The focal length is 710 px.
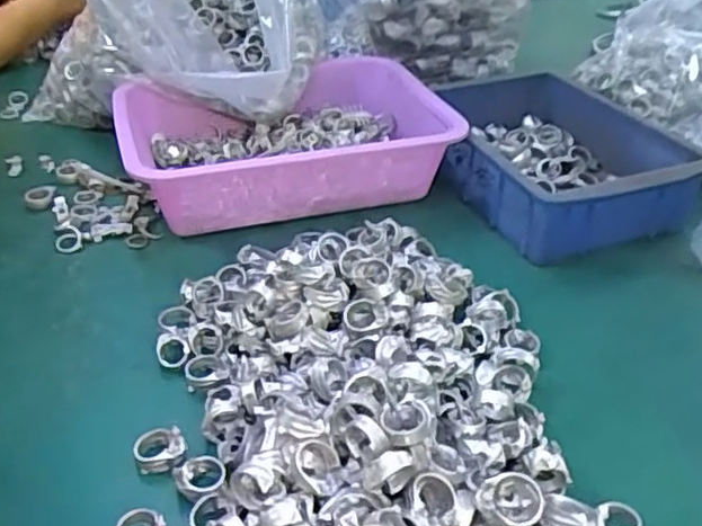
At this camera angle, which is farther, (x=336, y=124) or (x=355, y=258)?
(x=336, y=124)

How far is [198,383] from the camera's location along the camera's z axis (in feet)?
1.52

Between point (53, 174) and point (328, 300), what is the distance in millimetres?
361

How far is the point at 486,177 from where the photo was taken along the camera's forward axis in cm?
63.1

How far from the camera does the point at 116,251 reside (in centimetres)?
59.4

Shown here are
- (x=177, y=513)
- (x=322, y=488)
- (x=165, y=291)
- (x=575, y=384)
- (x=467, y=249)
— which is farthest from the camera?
(x=467, y=249)

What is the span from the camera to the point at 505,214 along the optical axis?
624 millimetres

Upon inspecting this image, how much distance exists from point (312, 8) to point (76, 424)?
1.593ft

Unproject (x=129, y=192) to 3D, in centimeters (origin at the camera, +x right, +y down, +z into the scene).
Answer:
(-21.1, -6.8, 65.9)

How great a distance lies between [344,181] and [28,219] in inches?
11.35

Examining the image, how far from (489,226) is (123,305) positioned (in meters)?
0.32

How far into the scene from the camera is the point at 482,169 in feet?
2.07

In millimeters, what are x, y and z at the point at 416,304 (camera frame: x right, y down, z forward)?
(44, 28, 485)

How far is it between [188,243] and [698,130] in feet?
1.58

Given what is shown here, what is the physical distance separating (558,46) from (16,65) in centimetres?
83.2

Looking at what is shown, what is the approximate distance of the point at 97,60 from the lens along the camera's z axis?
0.70 m

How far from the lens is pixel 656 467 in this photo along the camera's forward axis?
0.43 meters

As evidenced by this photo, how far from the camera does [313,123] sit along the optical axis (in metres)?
0.70

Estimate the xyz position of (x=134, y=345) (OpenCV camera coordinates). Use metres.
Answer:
(-0.154, 0.058, 0.499)

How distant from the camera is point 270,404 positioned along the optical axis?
1.302ft

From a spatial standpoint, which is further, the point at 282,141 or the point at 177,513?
the point at 282,141

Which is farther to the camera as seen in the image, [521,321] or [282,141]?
[282,141]

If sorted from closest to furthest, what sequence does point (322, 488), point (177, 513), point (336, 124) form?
point (322, 488) < point (177, 513) < point (336, 124)
